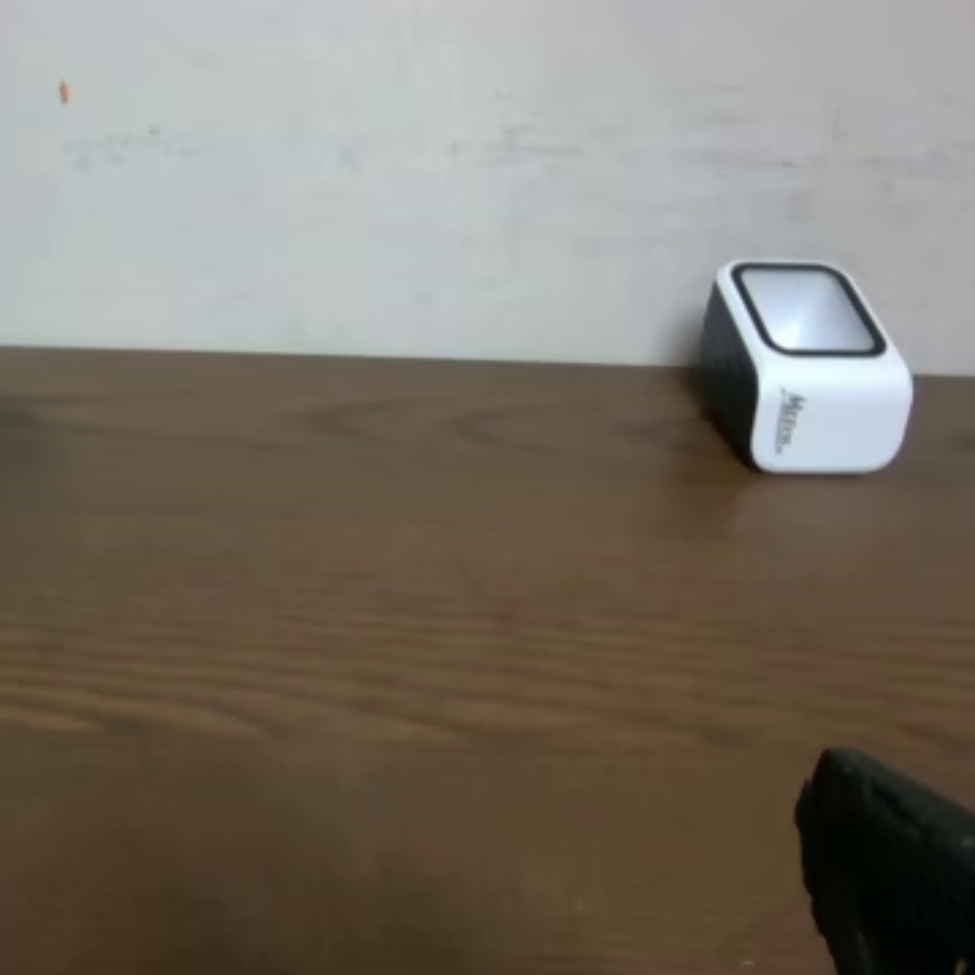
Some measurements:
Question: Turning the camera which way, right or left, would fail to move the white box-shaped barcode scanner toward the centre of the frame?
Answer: Left.

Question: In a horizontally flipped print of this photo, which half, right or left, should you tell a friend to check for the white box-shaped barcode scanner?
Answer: Left.

